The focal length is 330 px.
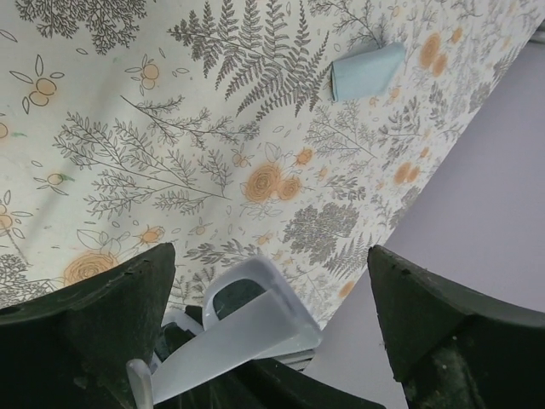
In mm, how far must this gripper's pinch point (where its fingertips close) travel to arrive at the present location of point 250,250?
235

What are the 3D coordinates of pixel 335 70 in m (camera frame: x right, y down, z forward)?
(0.059, -0.129, 0.311)

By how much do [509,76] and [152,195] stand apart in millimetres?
653

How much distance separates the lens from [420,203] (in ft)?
2.041

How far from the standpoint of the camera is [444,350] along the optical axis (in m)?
0.082

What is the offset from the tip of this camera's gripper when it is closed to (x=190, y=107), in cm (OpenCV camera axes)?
(-6.0, -9.4, 9.8)

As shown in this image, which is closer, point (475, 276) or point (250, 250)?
point (250, 250)

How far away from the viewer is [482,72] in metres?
0.515

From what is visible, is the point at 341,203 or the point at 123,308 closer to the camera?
the point at 123,308

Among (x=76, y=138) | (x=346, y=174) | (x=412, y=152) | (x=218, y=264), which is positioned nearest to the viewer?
(x=76, y=138)

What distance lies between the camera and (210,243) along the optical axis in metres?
0.334

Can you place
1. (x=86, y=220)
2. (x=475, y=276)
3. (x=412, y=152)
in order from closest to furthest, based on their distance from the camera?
(x=86, y=220), (x=412, y=152), (x=475, y=276)

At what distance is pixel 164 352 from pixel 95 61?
17.2 centimetres

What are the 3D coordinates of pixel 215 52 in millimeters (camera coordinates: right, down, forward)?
(-42, -111, 237)

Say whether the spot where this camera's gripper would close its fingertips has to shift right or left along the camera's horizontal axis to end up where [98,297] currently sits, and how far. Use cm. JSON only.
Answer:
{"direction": "left", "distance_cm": 4.3}

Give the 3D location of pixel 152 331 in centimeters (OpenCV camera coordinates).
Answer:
(-4.5, 4.6, 12.2)

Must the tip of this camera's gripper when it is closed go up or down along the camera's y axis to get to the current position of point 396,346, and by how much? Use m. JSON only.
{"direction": "down", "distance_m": 0.028}

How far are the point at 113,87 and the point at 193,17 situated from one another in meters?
0.069

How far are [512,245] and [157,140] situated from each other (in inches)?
22.25

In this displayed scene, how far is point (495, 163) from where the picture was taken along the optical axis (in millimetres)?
573

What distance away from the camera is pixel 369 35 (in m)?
0.322

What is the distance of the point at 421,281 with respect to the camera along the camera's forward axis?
0.097 m

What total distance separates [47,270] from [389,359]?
24.3 centimetres

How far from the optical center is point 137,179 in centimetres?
25.0

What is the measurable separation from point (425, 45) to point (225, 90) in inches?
10.71

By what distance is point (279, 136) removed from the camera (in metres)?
0.319

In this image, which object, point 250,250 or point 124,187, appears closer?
point 124,187
